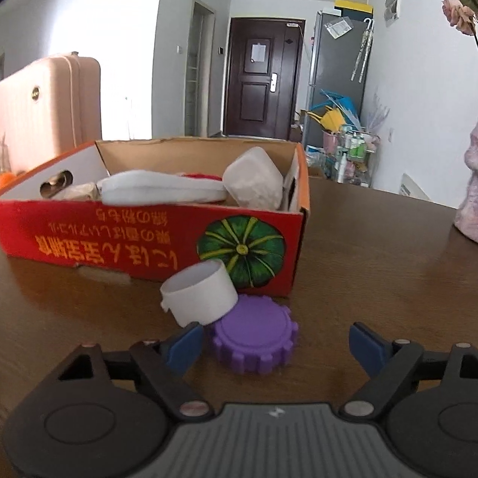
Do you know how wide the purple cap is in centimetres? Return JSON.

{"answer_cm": 5.0}

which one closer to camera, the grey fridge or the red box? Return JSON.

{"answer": "red box"}

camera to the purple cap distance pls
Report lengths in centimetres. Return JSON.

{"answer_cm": 15.4}

